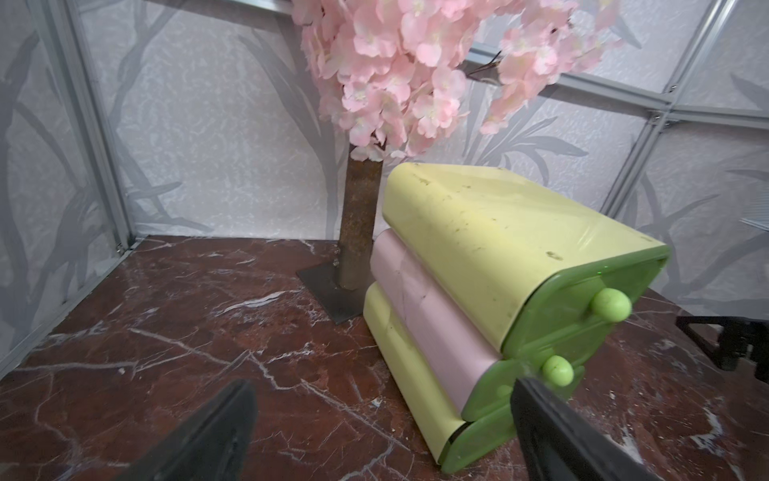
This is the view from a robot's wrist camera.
Q: Should the hand be moved left or right to match up with the dark base plate at (340,301)?
A: left
Q: Is the pink strip at (457,353) less than 30 cm from the gripper's fingertips? Write 1 for yes and 0 for no.
A: 1
Q: In a straight line, how far is the small green knob at (610,304) from the fingertips, in cm? Round it.
A: 20 cm
Q: Is the gripper going to be short of the dark base plate at (340,301) even after moving 20 cm in the direction it points? Write 1 for yes and 0 for no.
A: 1
